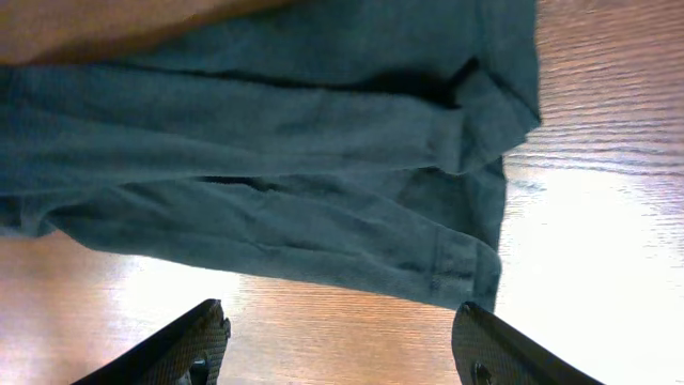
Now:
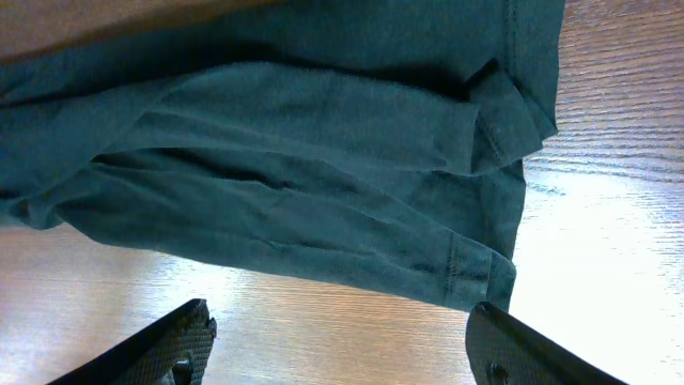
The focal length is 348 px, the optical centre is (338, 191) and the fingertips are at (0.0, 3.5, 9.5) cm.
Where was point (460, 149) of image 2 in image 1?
[447, 150]
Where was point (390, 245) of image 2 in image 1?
[376, 245]
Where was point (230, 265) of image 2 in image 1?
[219, 268]
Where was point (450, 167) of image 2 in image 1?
[439, 163]
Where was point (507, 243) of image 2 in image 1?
[492, 239]
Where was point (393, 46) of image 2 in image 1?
[373, 52]
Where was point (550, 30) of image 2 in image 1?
[523, 27]
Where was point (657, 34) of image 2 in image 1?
[625, 30]
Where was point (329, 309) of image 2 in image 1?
[319, 310]
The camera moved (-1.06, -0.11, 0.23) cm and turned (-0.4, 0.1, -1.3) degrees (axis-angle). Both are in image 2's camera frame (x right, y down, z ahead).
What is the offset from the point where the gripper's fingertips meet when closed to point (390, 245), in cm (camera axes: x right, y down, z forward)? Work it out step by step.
Match in image 1: (376, 245)
Lens distortion: small
Without the rotation = (376, 245) rotated by (0.4, -0.1, 1.3) degrees = (374, 243)
Parallax in x = 374 - 390 = -16 px
Pixels from centre = 374 - 338 = 36 px
Depth = (focal length * move right - pixels from centre * move ahead) / parallax = (348 * (-1.06) - 36 * 0.23) / (-16) = (-368.88 - 8.28) / (-16) = -377.16 / (-16) = 23.6 cm
Right of the camera = (x - centre x) * depth / focal length = (390 - 338) * 23.6 / 348 = 3.5 cm
Down from the camera = (y - centre y) * depth / focal length = (245 - 191) * 23.6 / 348 = 3.7 cm
Offset = (right, down, depth) - fingertips = (3.5, 3.7, 23.6) - (0.0, 3.5, 9.5) = (3.5, 0.2, 14.1) cm
If I closed now, would that point be between the fingertips? no
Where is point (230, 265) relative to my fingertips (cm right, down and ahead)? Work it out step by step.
Match in image 1: (219, 268)
Lens distortion: small
Without the rotation = (219, 268) rotated by (0.4, -0.1, 1.3) degrees = (217, 263)
Parallax in x = 217 - 230 = -13 px
Pixels from centre = 217 - 338 = -121 px
Depth = (focal length * move right - pixels from centre * move ahead) / parallax = (348 * (-1.06) - (-121) * 0.23) / (-13) = (-368.88 - (-27.83)) / (-13) = -341.05 / (-13) = 26.2 cm
Right of the camera = (x - centre x) * depth / focal length = (230 - 338) * 26.2 / 348 = -8.1 cm
Down from the camera = (y - centre y) * depth / focal length = (265 - 191) * 26.2 / 348 = 5.6 cm
Offset = (right, down, depth) - fingertips = (-8.1, 5.6, 26.2) - (0.0, 3.5, 9.5) = (-8.1, 2.1, 16.7) cm
If I closed now, would that point be between the fingertips? no
